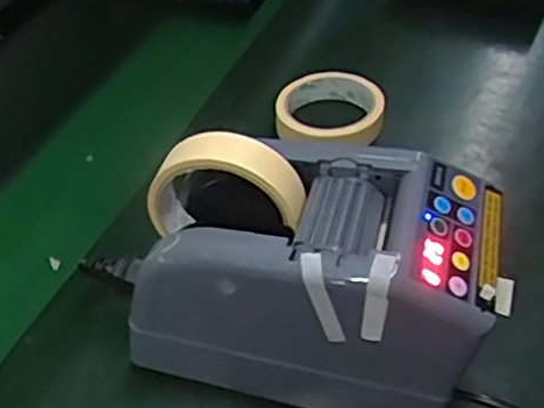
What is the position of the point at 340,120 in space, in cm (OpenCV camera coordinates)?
(6.5, -8.1, 68.1)

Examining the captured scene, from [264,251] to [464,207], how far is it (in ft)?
0.376

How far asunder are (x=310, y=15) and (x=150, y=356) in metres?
0.582

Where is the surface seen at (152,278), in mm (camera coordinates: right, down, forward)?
(-71, 44, 405)

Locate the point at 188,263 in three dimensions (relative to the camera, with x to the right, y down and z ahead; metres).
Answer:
(-0.047, 0.033, 0.384)

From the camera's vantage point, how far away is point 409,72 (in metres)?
0.837

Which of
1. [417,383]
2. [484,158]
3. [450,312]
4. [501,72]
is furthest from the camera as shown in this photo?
[501,72]

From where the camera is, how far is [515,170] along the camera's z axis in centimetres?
59.9

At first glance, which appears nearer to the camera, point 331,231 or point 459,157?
point 331,231

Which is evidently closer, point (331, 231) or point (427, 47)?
point (331, 231)

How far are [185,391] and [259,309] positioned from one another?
0.098 metres

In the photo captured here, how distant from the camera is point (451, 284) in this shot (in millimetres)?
354

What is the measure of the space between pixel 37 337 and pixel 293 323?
21.3 cm

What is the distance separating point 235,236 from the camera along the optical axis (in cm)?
37.6

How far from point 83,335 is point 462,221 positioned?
270 millimetres

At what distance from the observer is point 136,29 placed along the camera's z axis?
0.869 m

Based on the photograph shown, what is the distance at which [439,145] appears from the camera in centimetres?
63.8

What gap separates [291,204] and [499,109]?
349 mm

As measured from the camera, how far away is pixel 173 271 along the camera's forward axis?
15.46 inches

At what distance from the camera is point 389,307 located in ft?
1.152

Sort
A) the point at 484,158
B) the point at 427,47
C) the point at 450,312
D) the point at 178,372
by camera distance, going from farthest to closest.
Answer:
the point at 427,47 > the point at 484,158 > the point at 178,372 > the point at 450,312

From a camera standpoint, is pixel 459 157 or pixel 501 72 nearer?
pixel 459 157

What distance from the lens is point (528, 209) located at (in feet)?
1.829
